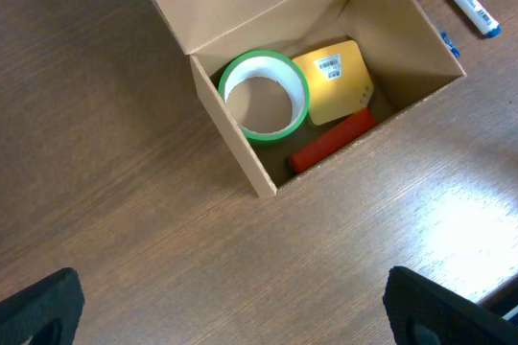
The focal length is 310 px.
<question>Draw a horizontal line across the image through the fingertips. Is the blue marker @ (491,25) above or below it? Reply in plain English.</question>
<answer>In the image, the blue marker @ (491,25) is above the fingertips.</answer>
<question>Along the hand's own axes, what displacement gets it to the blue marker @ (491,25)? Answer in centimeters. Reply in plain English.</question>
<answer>In the gripper frame, the offset from the fingertips to the blue marker @ (491,25) is 29.2 centimeters right, 6.9 centimeters up and 32.2 centimeters forward.</answer>
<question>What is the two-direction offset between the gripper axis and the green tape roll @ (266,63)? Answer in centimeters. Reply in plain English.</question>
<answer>The in-plane displacement from the gripper axis to the green tape roll @ (266,63) amounts to 3.0 centimeters right and 3.2 centimeters up.</answer>
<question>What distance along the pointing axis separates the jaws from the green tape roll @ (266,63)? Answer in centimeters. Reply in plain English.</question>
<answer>For the fingertips to be even with the green tape roll @ (266,63), the arm must advance 26.4 centimeters.</answer>
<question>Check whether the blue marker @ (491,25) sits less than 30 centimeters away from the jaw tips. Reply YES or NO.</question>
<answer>NO.</answer>
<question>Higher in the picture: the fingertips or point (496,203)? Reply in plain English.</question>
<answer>Point (496,203) is higher in the picture.</answer>
